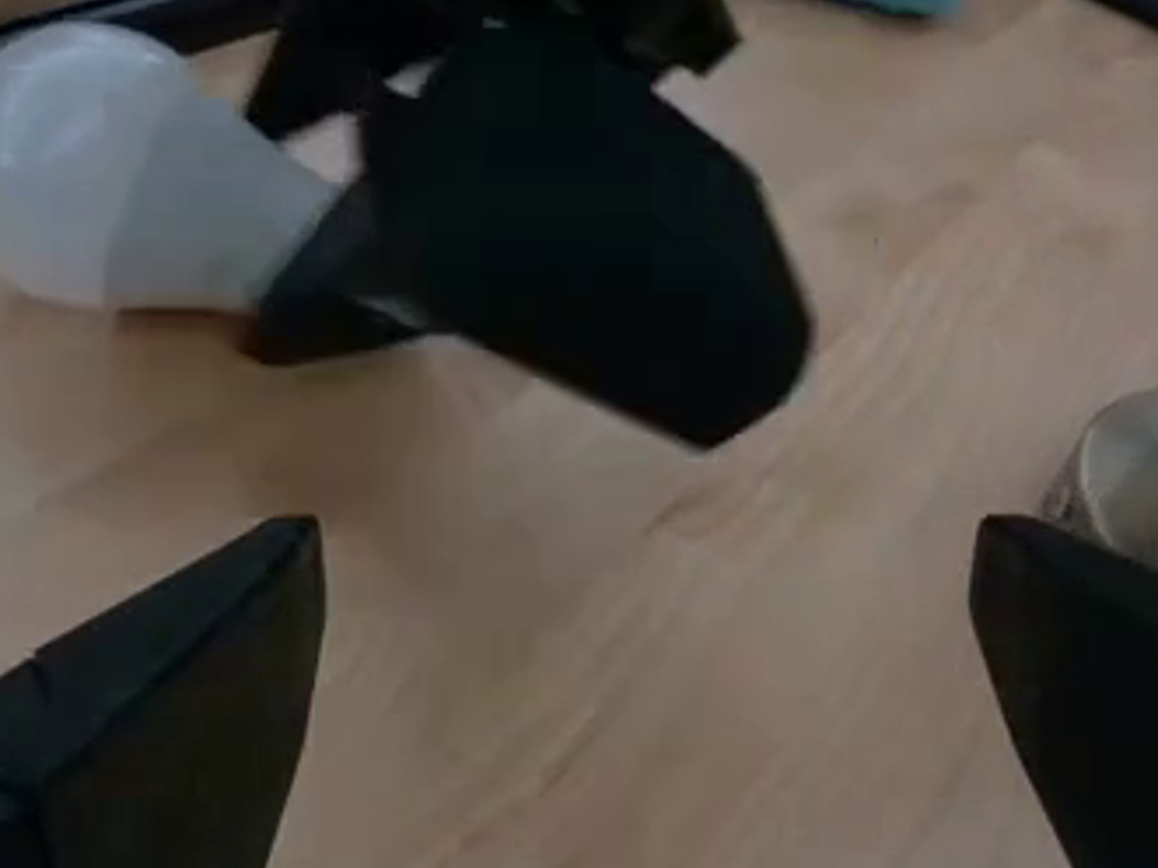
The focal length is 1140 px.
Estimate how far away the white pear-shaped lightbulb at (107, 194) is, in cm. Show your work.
Physical size ~ 5.5 cm
Edges: (26, 290), (201, 85)
Size in the image = sqrt((201 - 26)**2 + (290 - 85)**2) = 270 px
Depth = focal length * physical size / size in the image = 1140 * 5.5 / 270 = 23.2 cm
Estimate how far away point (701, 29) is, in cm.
19.3
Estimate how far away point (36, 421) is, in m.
0.21
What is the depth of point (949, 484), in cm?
24.1
